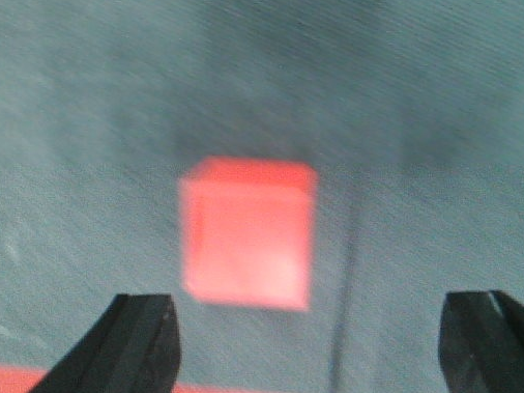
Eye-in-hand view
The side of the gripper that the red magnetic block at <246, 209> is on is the left.
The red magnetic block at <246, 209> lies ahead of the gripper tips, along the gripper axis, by 2.9 centimeters.
